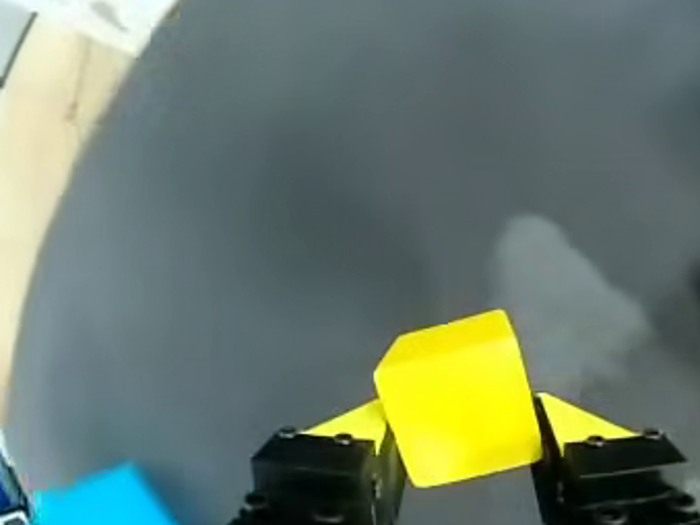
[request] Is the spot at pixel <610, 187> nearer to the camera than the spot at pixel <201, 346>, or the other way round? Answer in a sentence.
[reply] The spot at pixel <610, 187> is nearer the lens.
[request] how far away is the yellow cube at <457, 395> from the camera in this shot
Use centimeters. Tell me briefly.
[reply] Maybe 8.5 cm.
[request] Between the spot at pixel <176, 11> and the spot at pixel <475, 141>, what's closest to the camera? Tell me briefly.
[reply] Should be the spot at pixel <475, 141>.
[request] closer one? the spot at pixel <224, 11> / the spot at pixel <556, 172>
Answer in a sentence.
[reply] Pretty sure it's the spot at pixel <556, 172>.
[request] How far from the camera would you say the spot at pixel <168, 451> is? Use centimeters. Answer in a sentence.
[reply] The spot at pixel <168, 451> sits about 21.1 cm away.
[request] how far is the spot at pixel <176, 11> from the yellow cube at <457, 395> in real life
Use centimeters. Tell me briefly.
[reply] Roughly 24.2 cm.
